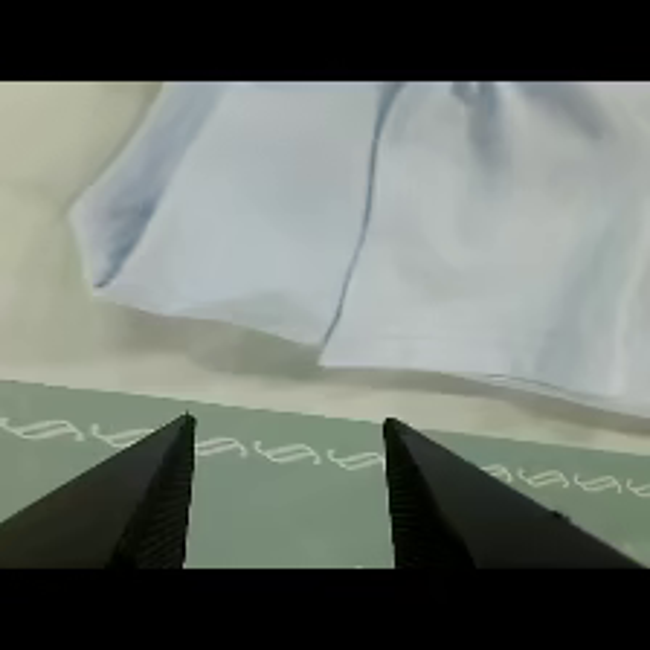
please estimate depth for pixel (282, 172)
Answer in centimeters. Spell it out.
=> twenty-nine centimetres
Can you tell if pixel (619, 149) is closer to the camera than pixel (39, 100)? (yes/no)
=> no
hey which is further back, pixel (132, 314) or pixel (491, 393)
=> pixel (491, 393)
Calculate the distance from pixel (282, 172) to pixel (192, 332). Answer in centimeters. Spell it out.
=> eight centimetres
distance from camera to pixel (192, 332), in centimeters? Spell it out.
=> twenty-nine centimetres
